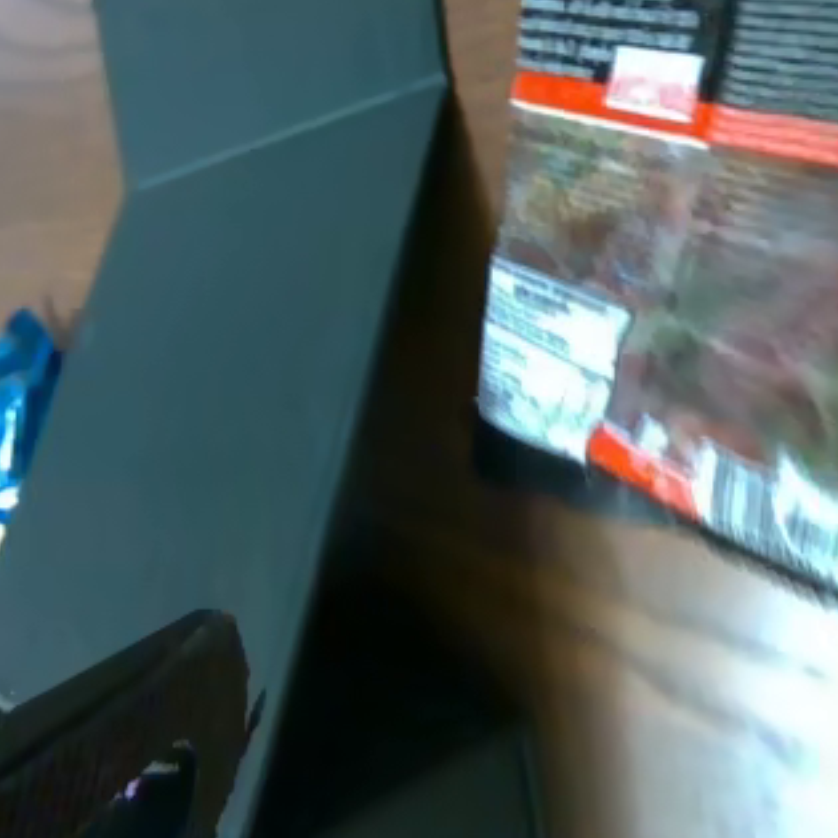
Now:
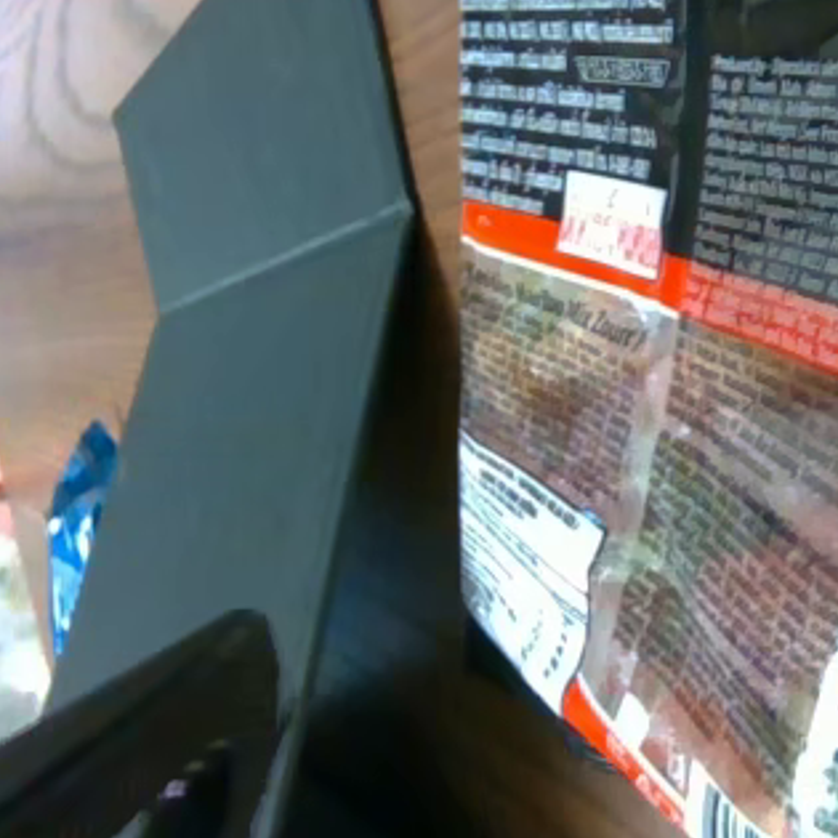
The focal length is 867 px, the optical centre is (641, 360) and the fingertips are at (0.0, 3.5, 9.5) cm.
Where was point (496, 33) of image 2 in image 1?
out of view
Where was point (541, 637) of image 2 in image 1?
[564, 407]
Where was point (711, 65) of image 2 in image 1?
out of view
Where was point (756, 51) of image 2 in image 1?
out of view
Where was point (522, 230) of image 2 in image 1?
[572, 92]
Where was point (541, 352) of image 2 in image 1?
[581, 188]
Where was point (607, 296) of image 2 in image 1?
[644, 139]
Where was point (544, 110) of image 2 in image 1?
out of view
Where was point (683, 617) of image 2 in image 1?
[699, 354]
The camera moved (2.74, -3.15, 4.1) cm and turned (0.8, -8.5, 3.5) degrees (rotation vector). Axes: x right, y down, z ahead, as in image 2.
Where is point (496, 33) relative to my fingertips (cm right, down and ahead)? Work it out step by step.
Match in image 1: out of view, so can't triangulate
Depth by eye: about 13.5 cm
Right of the camera = (x - centre x) * depth / focal length = (496 - 641) * 13.5 / 867 = -2.3 cm
Down from the camera = (y - centre y) * depth / focal length = (33 - 360) * 13.5 / 867 = -5.1 cm
From the fingertips = (right, down, depth) - fingertips = (-2.3, -5.1, 13.5) - (0.0, 3.5, 9.5) = (-2.3, -8.6, 4.0) cm
Between the fingers? no
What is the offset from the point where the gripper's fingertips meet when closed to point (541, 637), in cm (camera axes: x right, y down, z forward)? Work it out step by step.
Match in image 1: (564, 407)
Lens distortion: small
Corrected for the turn = (564, 407) rotated by (-0.8, 8.5, -3.5) degrees = (696, 420)
Disparity in y = 420 - 637 = -217 px
Pixels from centre = 420 - 360 = 60 px
Depth = (focal length * move down - pixels from centre * move ahead) / disparity = (867 * (-3.15) - 60 * 4.1) / (-217) = (-2731.05 - 246) / (-217) = -2977.05 / (-217) = 13.7 cm
Right of the camera = (x - centre x) * depth / focal length = (541 - 641) * 13.7 / 867 = -1.6 cm
Down from the camera = (y - centre y) * depth / focal length = (637 - 360) * 13.7 / 867 = 4.4 cm
From the fingertips = (right, down, depth) - fingertips = (-1.6, 4.4, 13.7) - (0.0, 3.5, 9.5) = (-1.6, 0.9, 4.2) cm
Between the fingers? no
